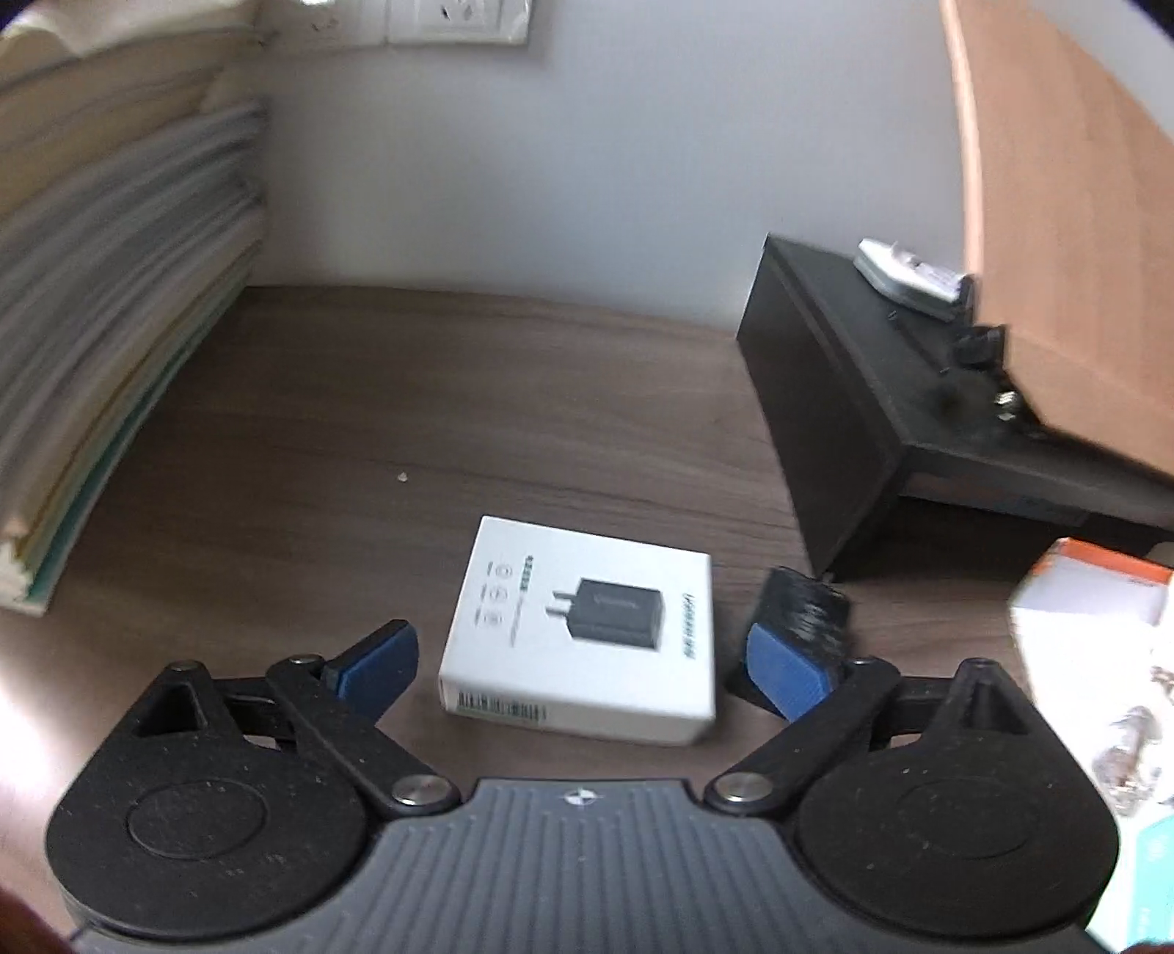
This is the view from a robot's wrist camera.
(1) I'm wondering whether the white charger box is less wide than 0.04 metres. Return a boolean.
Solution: false
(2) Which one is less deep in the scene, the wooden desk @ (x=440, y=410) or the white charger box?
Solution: the white charger box
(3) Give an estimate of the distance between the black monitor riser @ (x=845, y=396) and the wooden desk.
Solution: 0.179 metres
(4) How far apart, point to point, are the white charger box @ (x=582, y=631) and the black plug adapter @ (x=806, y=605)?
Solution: 0.079 metres
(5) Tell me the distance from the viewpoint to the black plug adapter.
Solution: 0.174 metres
